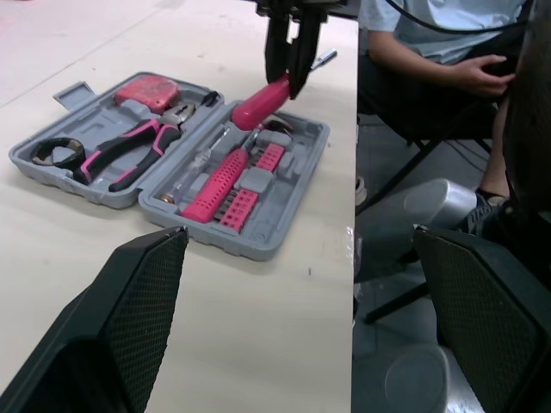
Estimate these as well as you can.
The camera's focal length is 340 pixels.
Question: closest to cam between the point at (104,157) and the point at (466,311)?
Answer: the point at (466,311)

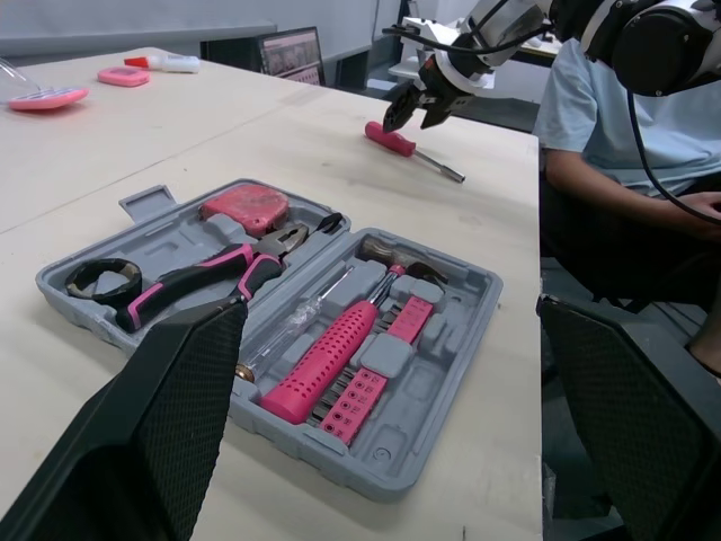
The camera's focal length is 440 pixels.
Question: closest to cam between the point at (69,321) and the point at (347,251)?
Answer: the point at (69,321)

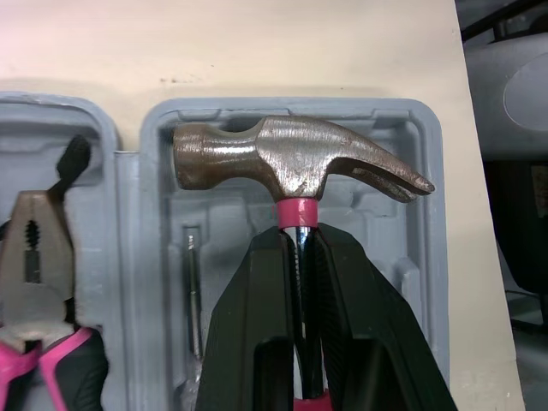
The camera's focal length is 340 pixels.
Question: closest to cam between the point at (395,176) and the point at (143,215)?
Answer: the point at (395,176)

